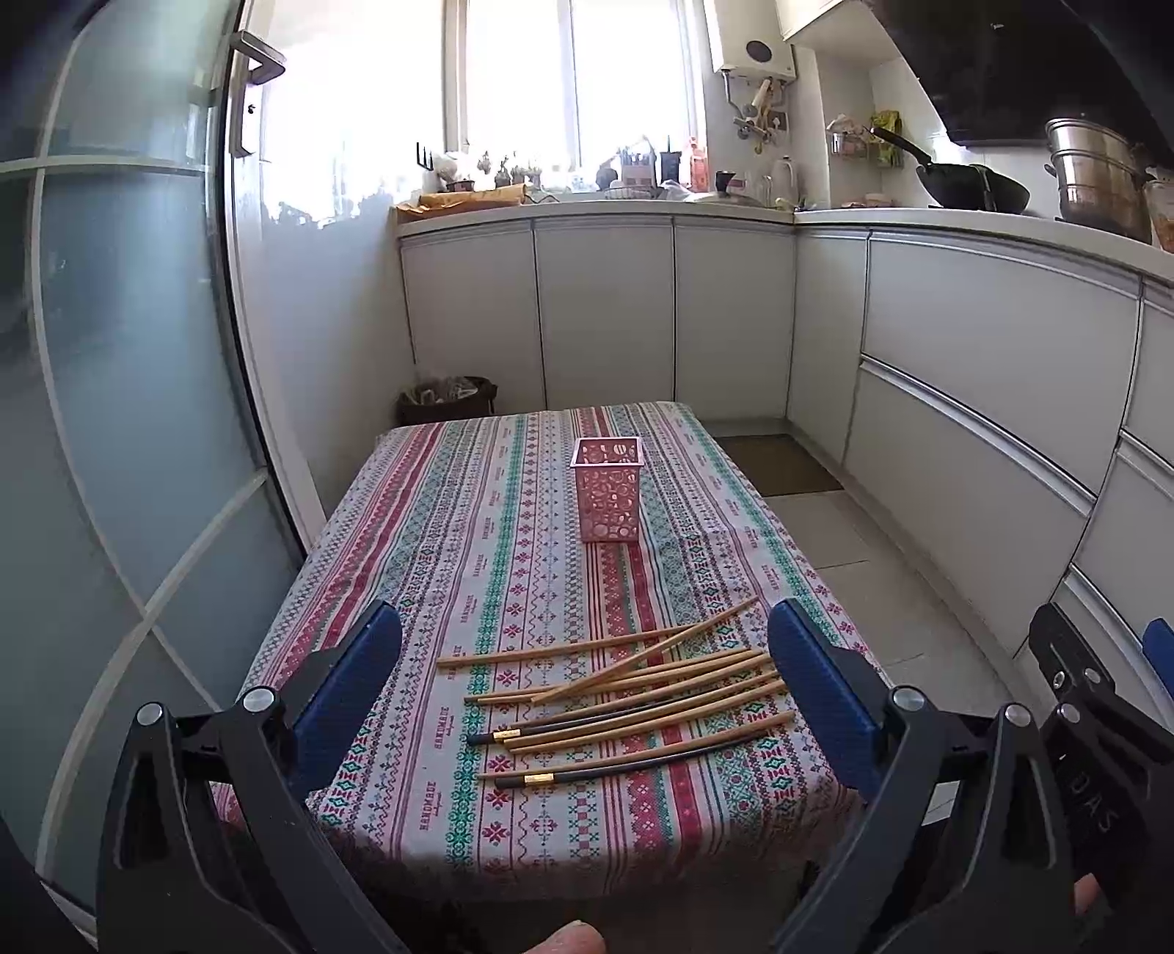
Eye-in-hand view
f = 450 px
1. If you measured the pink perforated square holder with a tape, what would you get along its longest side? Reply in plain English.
Estimated 12.2 cm.
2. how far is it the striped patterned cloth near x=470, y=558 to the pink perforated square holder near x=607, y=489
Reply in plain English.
The distance is about 17.9 cm.
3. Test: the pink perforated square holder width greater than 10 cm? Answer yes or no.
No
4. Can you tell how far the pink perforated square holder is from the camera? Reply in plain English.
It's about 47.9 cm away.
